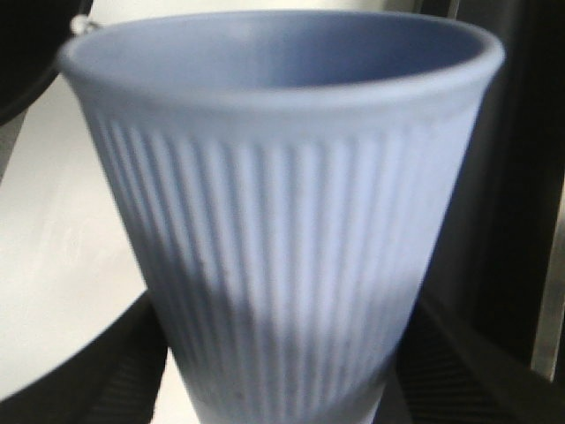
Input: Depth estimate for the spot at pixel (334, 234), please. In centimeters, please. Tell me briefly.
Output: Close to 6.3 cm.
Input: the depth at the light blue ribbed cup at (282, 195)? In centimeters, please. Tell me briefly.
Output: It's 5.8 cm away.
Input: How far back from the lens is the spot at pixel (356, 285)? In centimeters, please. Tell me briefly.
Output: I'd estimate 7.1 cm.
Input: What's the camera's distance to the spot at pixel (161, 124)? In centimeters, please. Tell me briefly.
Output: It's roughly 5.4 cm from the lens.
